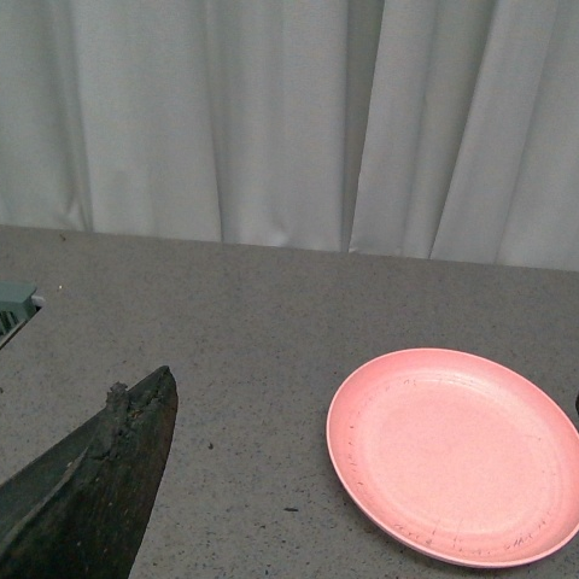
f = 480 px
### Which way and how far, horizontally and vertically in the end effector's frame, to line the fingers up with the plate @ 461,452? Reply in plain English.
The gripper should go 10.9 cm to the right and 26.8 cm down.

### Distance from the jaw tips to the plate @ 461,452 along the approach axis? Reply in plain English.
About 22.2 cm.

